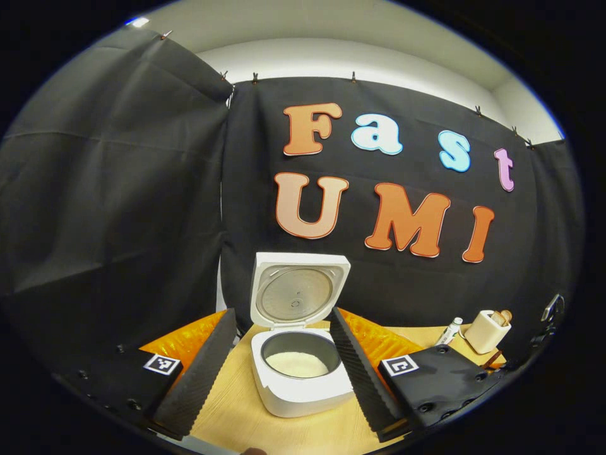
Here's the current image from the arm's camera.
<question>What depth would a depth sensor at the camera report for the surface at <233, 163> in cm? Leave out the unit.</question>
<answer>85.3</answer>
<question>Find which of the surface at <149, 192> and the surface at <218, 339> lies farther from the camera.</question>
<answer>surface at <149, 192></answer>
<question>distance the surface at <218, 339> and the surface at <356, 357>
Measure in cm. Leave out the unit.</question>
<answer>8.5</answer>
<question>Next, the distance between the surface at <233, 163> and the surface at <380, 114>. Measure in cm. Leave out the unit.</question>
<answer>71.3</answer>
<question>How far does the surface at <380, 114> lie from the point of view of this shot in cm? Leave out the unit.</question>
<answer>69.1</answer>
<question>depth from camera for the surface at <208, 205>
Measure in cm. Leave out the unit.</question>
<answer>83.9</answer>
